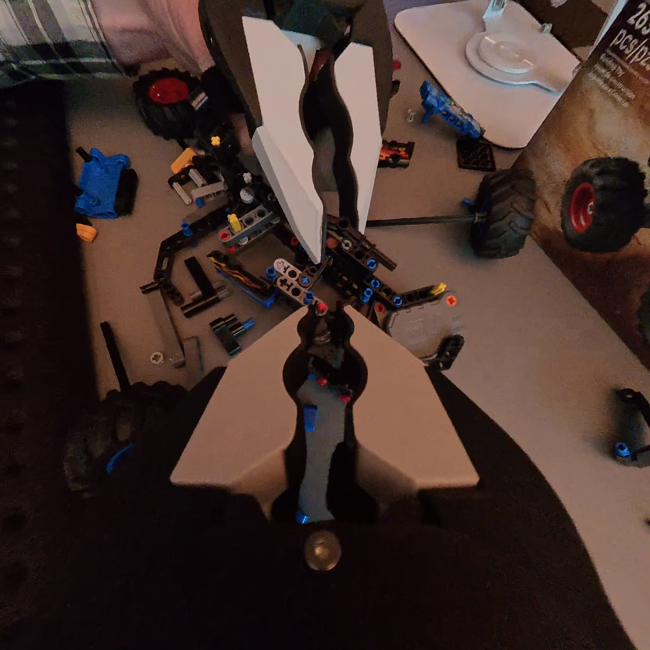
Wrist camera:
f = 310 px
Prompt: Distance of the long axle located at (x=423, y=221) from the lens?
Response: roughly 22.6cm

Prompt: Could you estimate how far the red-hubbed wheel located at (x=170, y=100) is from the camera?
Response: roughly 24.3cm

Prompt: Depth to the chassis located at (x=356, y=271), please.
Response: roughly 16.7cm

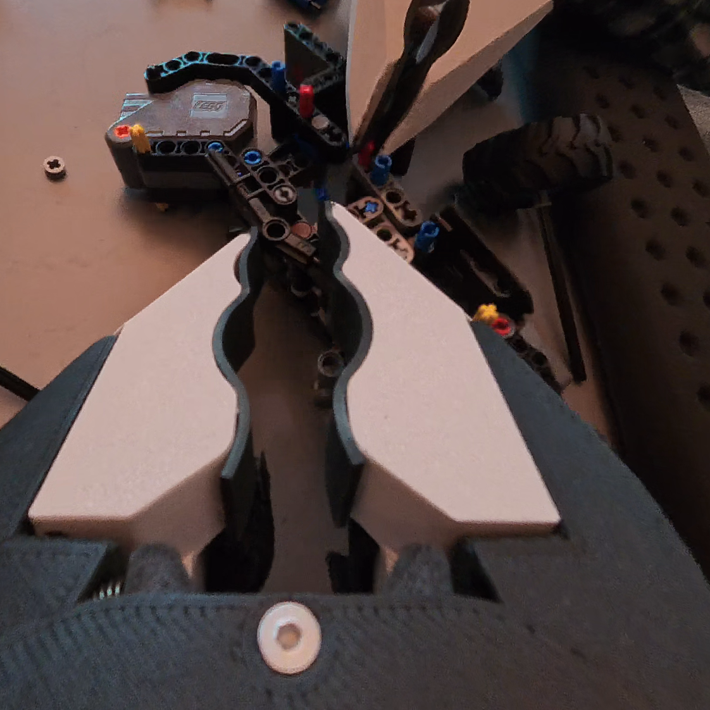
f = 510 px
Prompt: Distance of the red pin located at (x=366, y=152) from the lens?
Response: roughly 14.8cm

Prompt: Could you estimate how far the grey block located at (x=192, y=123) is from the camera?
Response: roughly 15.6cm

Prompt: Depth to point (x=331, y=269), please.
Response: roughly 12.1cm

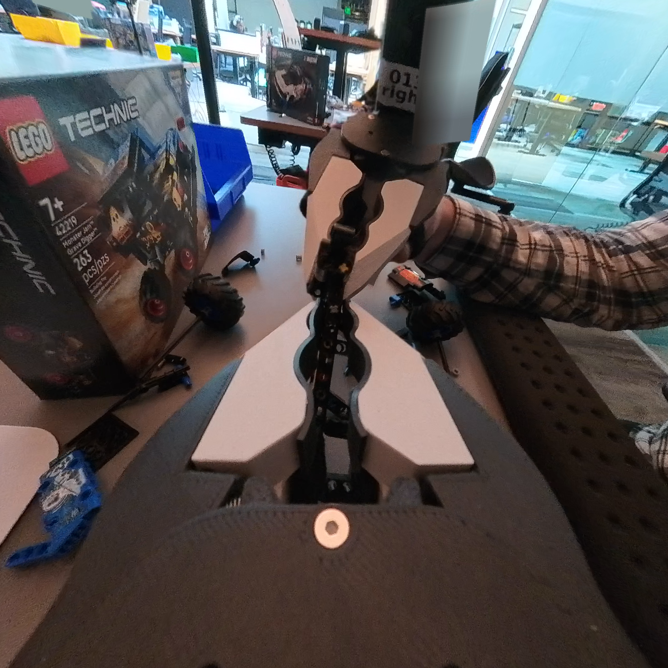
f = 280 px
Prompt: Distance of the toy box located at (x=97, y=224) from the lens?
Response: roughly 16.8cm

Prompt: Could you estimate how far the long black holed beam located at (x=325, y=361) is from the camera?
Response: roughly 12.8cm

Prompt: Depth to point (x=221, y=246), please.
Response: roughly 40.3cm

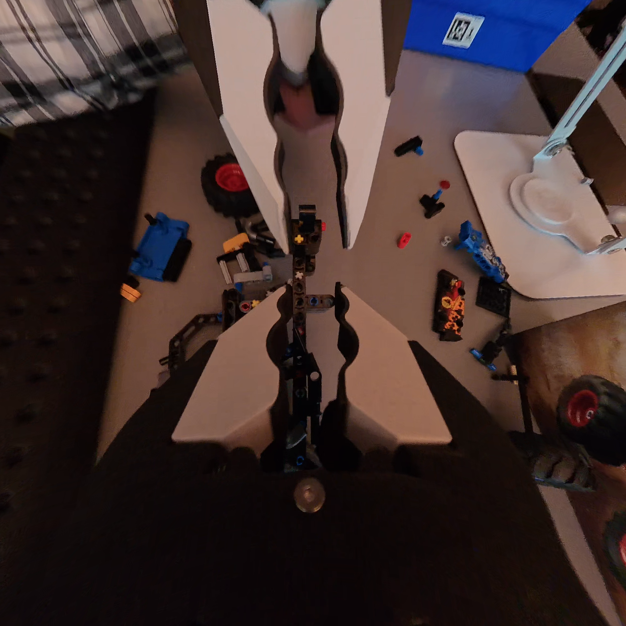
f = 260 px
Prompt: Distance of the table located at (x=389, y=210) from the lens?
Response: roughly 27.1cm

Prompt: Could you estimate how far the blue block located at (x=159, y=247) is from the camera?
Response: roughly 21.5cm

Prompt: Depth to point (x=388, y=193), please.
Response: roughly 27.8cm

